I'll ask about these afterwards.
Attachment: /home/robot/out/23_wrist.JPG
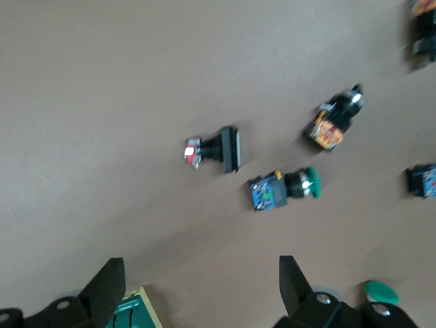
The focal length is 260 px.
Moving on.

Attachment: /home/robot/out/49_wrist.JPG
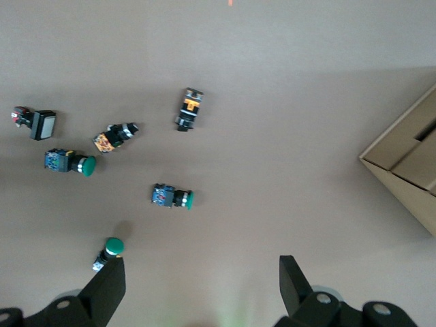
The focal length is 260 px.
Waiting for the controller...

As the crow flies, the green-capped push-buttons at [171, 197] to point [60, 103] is 26 centimeters.
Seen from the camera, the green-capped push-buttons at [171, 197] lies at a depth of 51 centimeters.
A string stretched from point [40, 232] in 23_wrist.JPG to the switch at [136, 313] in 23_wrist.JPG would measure 16 centimeters.
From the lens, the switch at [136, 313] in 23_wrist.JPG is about 31 centimeters away.
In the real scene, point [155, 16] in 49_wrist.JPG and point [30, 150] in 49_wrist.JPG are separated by 33 centimeters, point to point.
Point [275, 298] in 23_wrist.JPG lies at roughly 35 centimeters from the camera.
